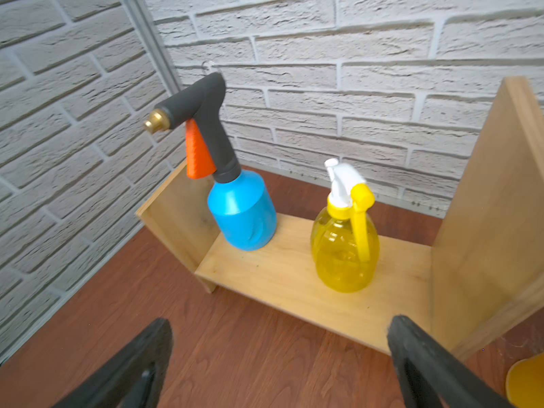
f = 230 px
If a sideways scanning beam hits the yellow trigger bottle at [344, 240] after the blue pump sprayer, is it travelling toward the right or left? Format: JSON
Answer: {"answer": "right"}
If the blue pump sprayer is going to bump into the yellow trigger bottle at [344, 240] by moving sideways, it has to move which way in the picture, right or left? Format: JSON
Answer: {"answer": "right"}
